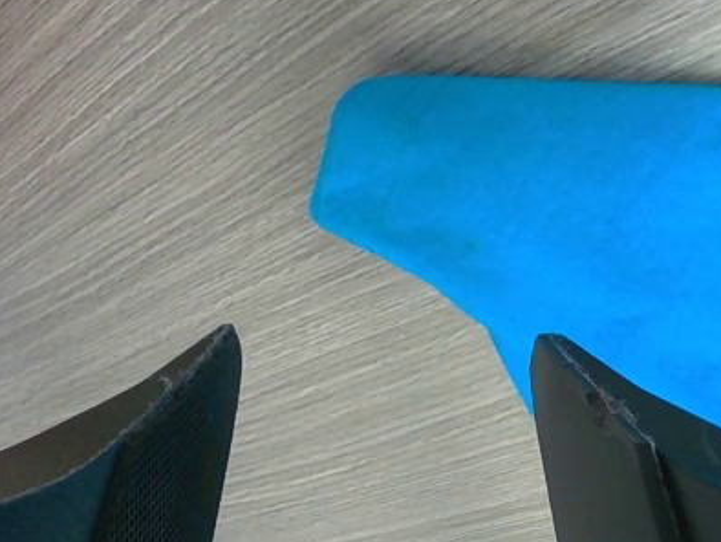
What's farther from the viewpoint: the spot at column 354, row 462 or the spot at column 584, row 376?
spot at column 354, row 462
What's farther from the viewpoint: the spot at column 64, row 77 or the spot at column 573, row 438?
spot at column 64, row 77
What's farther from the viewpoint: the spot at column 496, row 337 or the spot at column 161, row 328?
spot at column 161, row 328
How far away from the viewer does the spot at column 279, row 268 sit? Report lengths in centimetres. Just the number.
27.3
